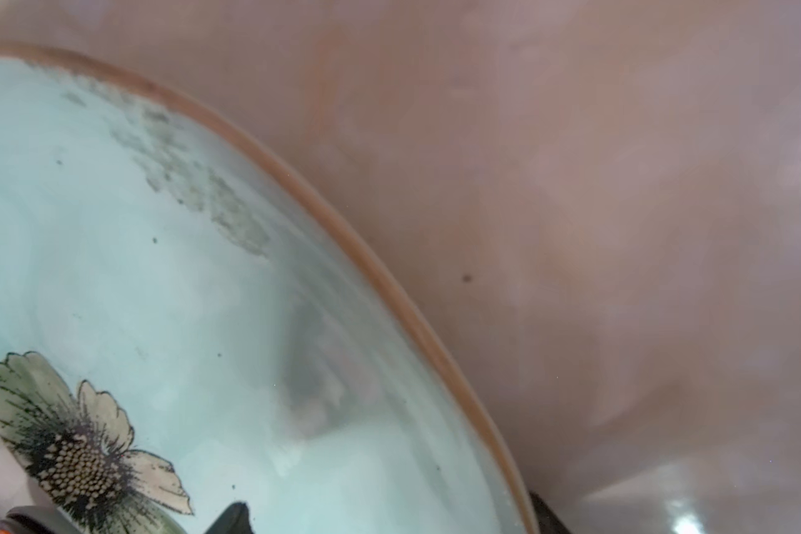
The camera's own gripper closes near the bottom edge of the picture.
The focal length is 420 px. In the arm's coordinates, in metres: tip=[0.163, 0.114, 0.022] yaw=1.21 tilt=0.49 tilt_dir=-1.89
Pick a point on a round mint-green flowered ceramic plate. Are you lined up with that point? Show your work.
Round mint-green flowered ceramic plate: pixel (189, 315)
Where the gripper would land: (388, 507)
Gap right in the picture ~ -0.050 m
Gap up in the picture ~ 0.037 m
Picture right, in the arm's axes = (cos(yaw), sin(yaw)) = (cos(1.21), sin(1.21)) = (0.353, 0.936)
Picture up, in the arm's axes = (-sin(yaw), cos(yaw)) = (-0.936, 0.353)
Move = gap right * picture right + gap up * picture up = -0.050 * (0.353, 0.936) + 0.037 * (-0.936, 0.353) = (-0.052, -0.034) m
Goal = tip + move = (0.163, 0.114) + (-0.052, -0.034) = (0.111, 0.080) m
Length of the move = sqrt((-0.052)**2 + (-0.034)**2) = 0.062 m
Lined up (within 0.02 m)? 0.062 >= 0.02, so no
